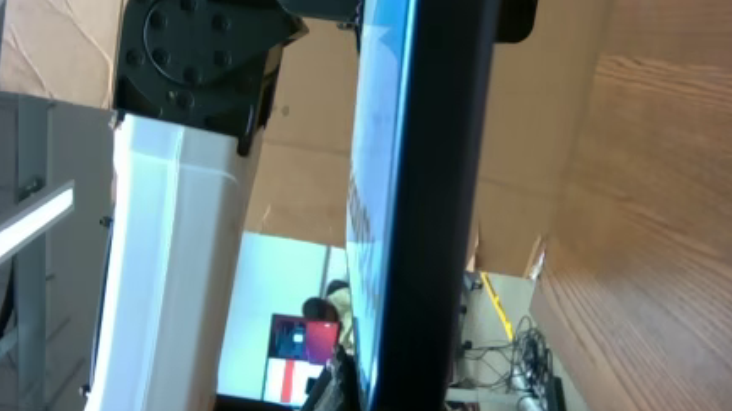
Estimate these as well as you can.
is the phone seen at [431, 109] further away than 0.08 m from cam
No

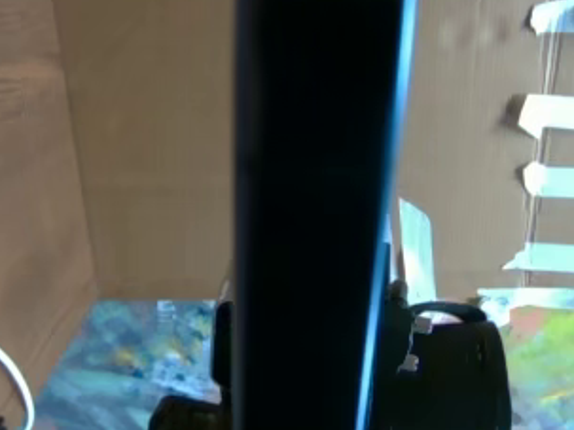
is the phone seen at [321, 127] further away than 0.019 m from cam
Yes

